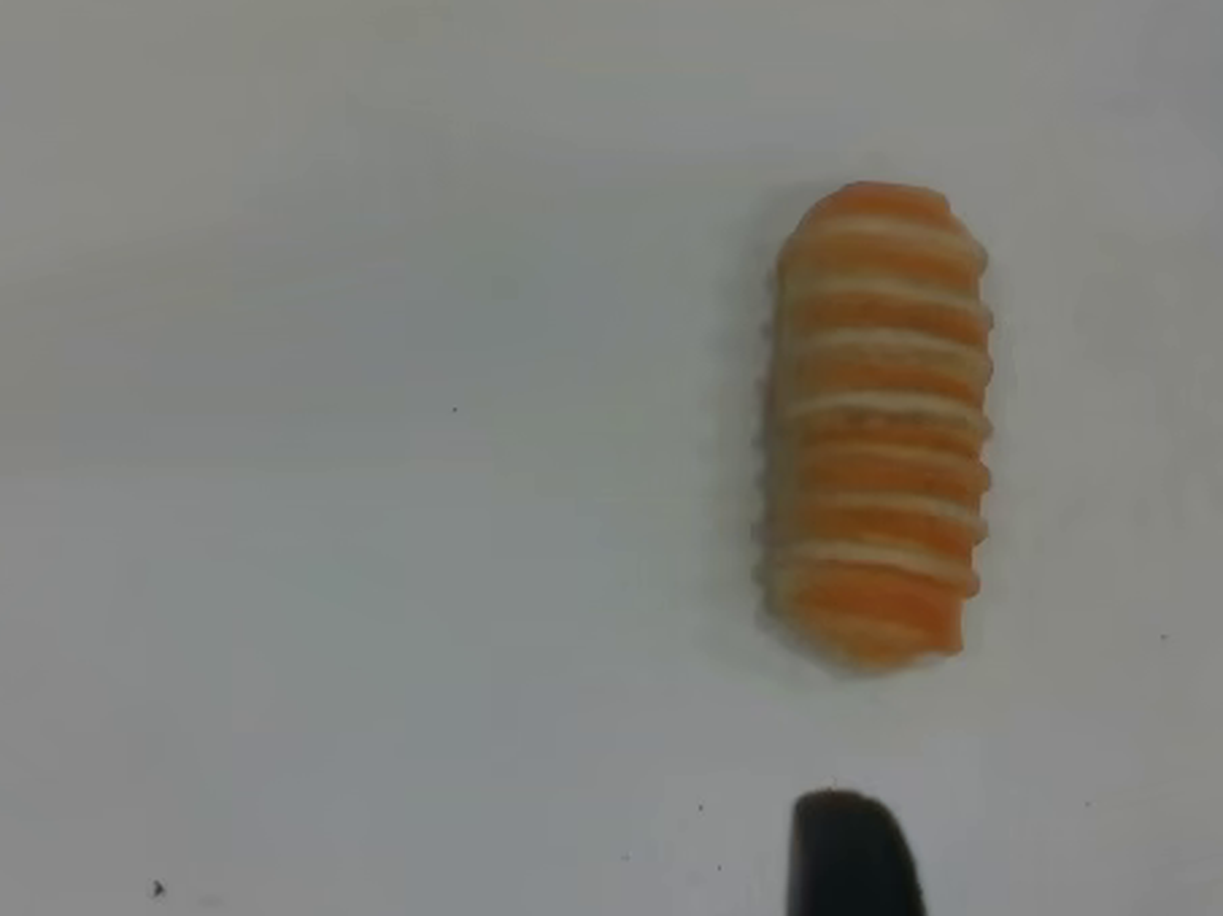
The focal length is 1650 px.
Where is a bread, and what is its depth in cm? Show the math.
Pixel: (878, 420)
Edges: (870, 668), (882, 184)
Apparent size = √((882 − 870)² + (668 − 184)²) = 484 px
True size ≈ 14.8 cm
Depth = focal length × true size / apparent size = 1650 × 14.8 / 484 = 50.5 cm
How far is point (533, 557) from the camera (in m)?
0.49
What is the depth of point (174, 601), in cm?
48.6
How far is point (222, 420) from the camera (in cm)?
50.4
